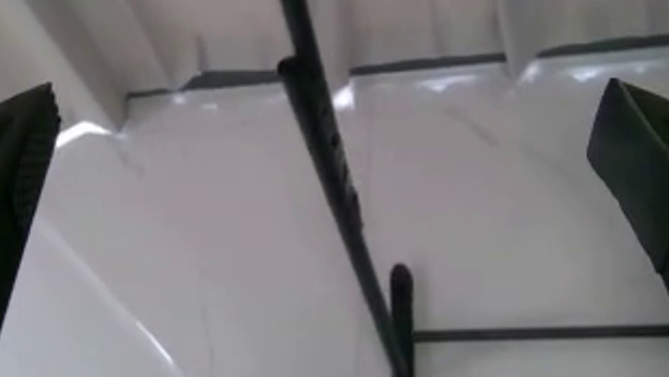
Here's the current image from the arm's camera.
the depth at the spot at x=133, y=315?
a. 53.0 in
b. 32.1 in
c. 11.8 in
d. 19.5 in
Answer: a
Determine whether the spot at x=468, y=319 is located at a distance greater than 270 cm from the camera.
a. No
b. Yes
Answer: a
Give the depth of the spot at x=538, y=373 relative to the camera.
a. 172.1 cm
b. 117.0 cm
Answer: b
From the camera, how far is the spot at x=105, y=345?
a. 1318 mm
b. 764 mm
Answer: a
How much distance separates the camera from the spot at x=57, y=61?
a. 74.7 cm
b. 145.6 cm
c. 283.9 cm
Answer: b
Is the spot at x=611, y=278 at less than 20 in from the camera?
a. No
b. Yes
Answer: a
